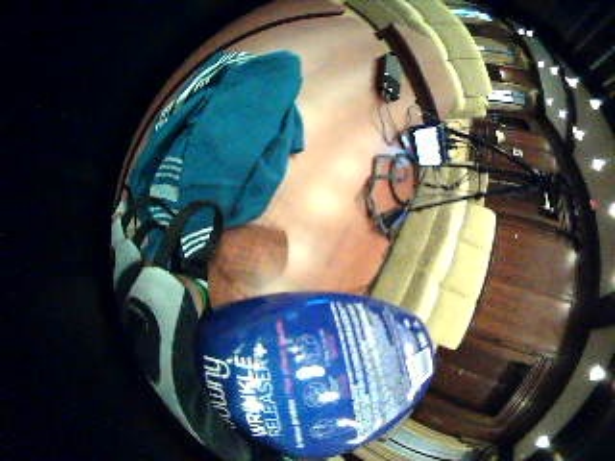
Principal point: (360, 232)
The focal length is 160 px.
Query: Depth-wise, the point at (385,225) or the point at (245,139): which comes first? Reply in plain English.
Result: I'd say the point at (245,139).
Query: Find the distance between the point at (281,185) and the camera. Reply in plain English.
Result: Close to 0.203 m.
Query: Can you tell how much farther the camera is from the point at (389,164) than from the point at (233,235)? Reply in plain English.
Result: Around 0.172 m, I think.
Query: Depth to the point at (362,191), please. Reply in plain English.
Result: It's 0.309 m away.
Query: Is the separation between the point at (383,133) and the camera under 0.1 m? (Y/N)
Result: N
